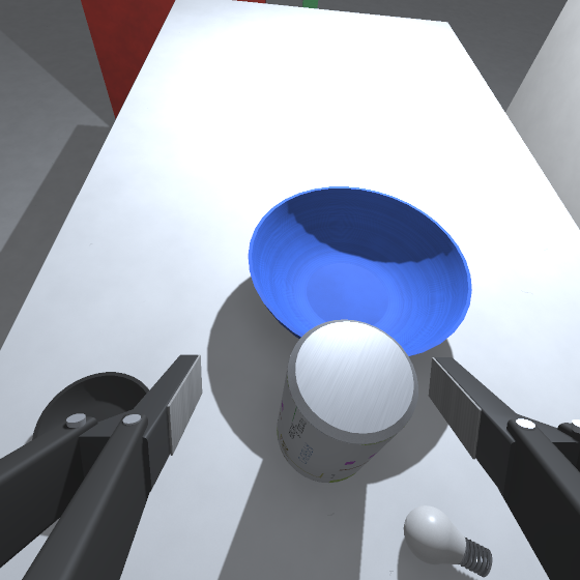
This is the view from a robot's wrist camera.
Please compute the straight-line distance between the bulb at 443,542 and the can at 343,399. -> 12.2 cm
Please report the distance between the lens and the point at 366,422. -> 19.6 cm
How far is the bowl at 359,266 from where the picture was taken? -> 40.1 cm
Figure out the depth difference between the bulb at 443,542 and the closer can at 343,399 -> 3.3 cm
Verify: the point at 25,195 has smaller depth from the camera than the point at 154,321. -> no
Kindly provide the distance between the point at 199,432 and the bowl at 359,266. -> 22.3 cm
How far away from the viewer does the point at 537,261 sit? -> 43.4 cm
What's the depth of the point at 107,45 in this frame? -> 135.9 cm
